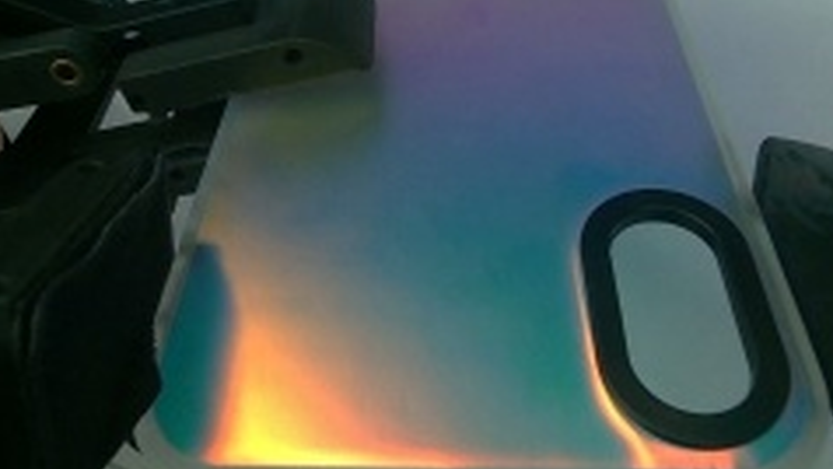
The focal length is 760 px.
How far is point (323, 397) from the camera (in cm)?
7.8
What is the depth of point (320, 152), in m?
0.100
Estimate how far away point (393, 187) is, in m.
0.094
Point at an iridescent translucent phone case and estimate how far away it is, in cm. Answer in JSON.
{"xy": [404, 376], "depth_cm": 7.8}
